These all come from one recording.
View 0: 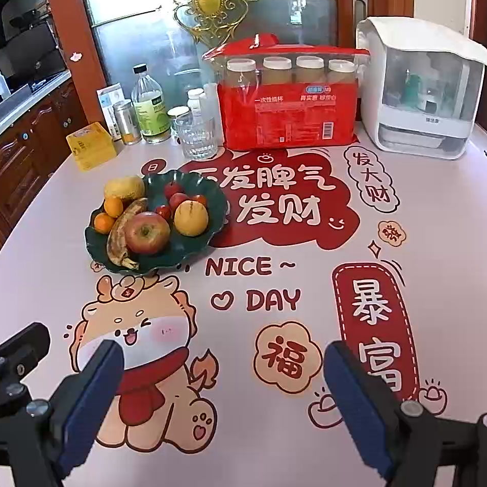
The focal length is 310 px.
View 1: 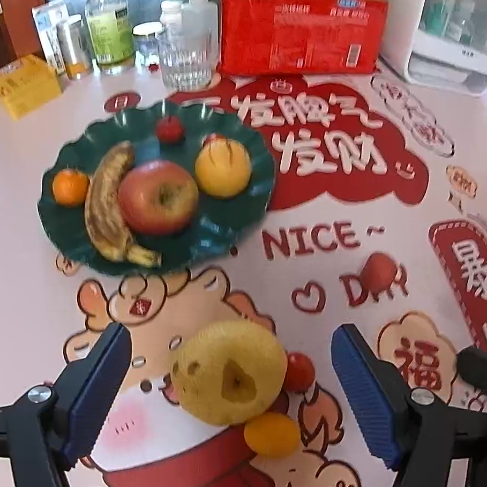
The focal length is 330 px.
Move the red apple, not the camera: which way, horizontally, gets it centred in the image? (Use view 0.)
right
